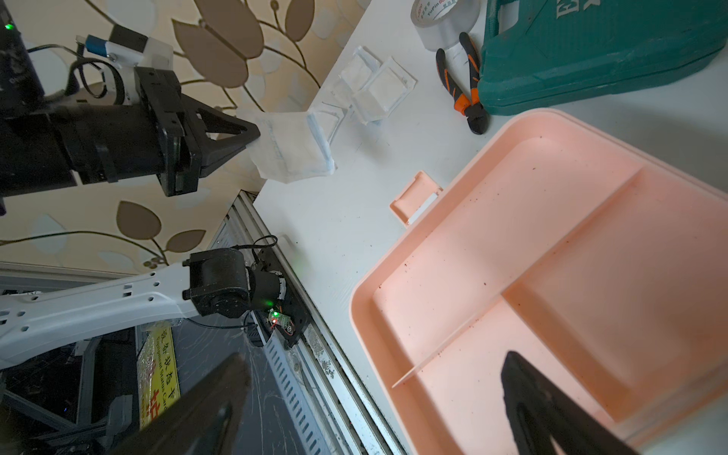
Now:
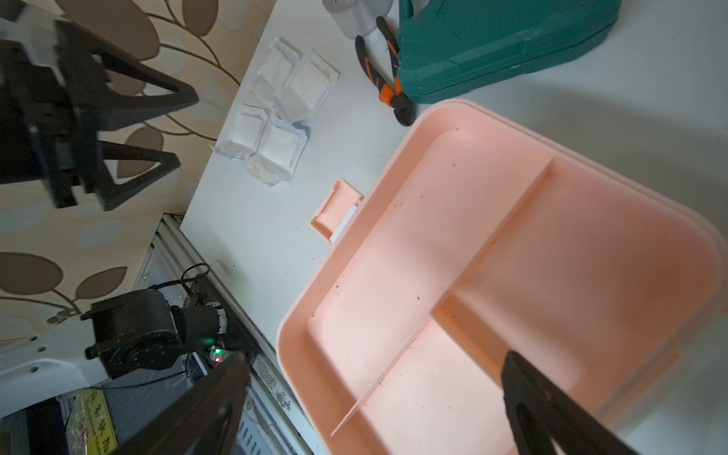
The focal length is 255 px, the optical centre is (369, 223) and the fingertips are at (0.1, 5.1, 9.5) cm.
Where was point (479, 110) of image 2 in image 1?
[569, 119]
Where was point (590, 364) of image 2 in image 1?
[656, 366]
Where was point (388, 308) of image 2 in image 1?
[453, 290]
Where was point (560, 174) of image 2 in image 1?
[646, 185]
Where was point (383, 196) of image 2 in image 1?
[462, 190]
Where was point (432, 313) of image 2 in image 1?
[501, 296]
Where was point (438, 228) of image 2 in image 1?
[511, 224]
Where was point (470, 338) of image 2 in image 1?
[534, 326]
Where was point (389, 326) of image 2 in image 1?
[453, 305]
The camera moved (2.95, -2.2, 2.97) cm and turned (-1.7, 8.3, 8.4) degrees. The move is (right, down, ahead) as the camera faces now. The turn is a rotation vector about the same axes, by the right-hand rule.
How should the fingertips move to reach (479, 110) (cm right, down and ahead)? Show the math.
Same point in image 1: (569, 119)
Lens distortion: small
Corrected for the turn = (569, 119) rotated by (1.7, -8.3, -8.4) degrees = (502, 96)
Shift in x = 502 − 479 = 23 px
Pixels from centre = 502 − 369 = 133 px
Depth = (focal length × move right − pixels from centre × move ahead) / shift = (255 × 2.95 − 133 × 2.97) / 23 = (752.25 − 395.01) / 23 = 357.24 / 23 = 15.5 cm
Right of the camera ≈ 6.7 cm
Down from the camera ≈ -6.4 cm
From the fingertips = (right, down, depth) − fingertips = (6.7, -6.4, 15.5) − (0.1, 5.1, 9.5) = (6.6, -11.5, 6.0) cm
Between the fingers? no
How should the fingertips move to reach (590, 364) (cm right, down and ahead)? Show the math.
Same point in image 1: (656, 366)
Lens distortion: small
Corrected for the turn = (656, 366) rotated by (1.7, -8.3, -8.4) degrees = (595, 303)
Shift in y = 303 − 364 = -61 px
Pixels from centre = 303 − 223 = 80 px
Depth = (focal length × move down − pixels from centre × move ahead) / shift = (255 × (-2.2) − 80 × 2.97) / (-61) = (-561 − 237.6) / (-61) = -798.6 / (-61) = 13.1 cm
Right of the camera ≈ 11.3 cm
Down from the camera ≈ 6.8 cm
From the fingertips = (right, down, depth) − fingertips = (11.3, 6.8, 13.1) − (0.1, 5.1, 9.5) = (11.2, 1.7, 3.6) cm
Between the fingers? no
